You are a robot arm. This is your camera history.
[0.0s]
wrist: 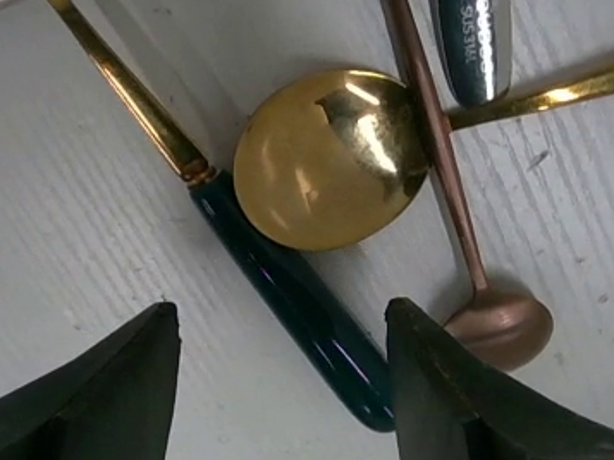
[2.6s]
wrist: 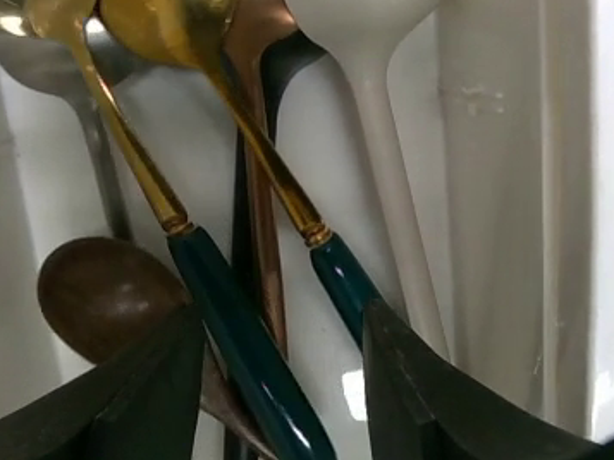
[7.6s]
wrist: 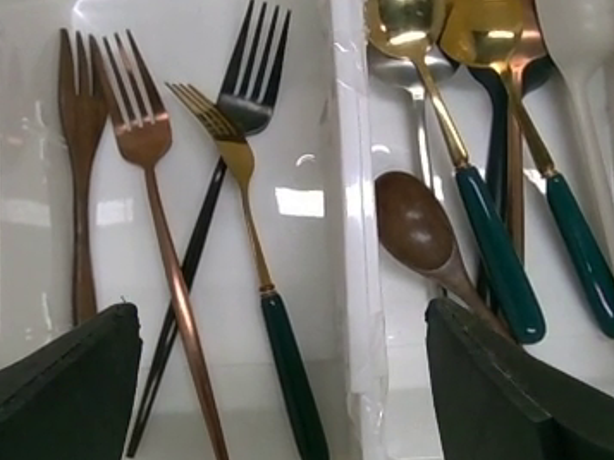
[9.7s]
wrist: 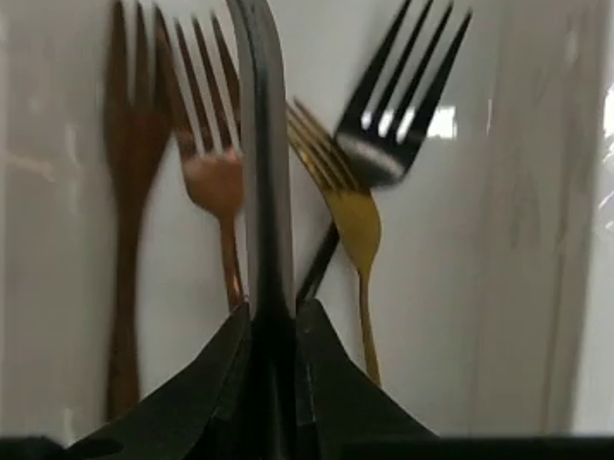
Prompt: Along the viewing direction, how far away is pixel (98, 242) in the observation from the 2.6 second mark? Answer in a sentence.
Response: It's roughly 0.184 metres from the lens.

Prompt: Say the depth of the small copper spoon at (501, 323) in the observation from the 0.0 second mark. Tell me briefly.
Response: Somewhere near 0.174 metres.

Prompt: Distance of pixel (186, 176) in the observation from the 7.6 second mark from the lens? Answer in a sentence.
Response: It's roughly 0.320 metres from the lens.

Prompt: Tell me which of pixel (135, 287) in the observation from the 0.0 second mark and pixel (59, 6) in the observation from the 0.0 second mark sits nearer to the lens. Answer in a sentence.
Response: The closer one is pixel (59, 6) in the observation from the 0.0 second mark.

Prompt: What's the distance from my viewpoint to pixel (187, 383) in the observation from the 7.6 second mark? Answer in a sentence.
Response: Its depth is about 0.312 metres.

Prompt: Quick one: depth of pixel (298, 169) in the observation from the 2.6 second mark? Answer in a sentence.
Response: It's about 0.191 metres away.

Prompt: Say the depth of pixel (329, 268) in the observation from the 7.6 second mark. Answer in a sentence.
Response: The camera is 0.314 metres from pixel (329, 268) in the observation from the 7.6 second mark.

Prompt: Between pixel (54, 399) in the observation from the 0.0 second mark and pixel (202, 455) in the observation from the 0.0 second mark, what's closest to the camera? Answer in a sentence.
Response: It looks like pixel (54, 399) in the observation from the 0.0 second mark is nearer.

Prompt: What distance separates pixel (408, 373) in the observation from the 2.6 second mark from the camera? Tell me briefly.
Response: 0.099 metres.

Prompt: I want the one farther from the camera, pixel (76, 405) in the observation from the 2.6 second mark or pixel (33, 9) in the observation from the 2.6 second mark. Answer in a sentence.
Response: It would be pixel (33, 9) in the observation from the 2.6 second mark.

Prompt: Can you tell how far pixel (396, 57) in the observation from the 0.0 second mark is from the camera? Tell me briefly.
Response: Roughly 0.150 metres.

